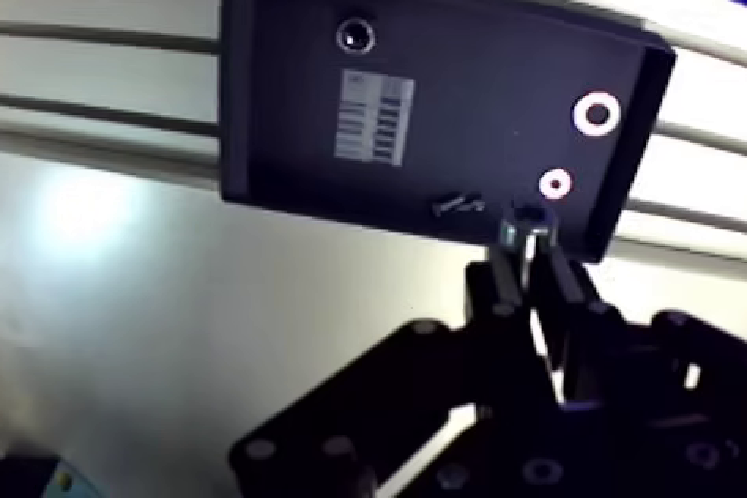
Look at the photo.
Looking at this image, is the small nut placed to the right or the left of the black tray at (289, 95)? Right.
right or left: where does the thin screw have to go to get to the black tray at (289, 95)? Left.
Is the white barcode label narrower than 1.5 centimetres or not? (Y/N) N.
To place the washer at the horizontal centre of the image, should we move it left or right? Left.
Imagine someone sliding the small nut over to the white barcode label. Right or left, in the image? Left.
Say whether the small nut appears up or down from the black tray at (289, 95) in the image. Down.
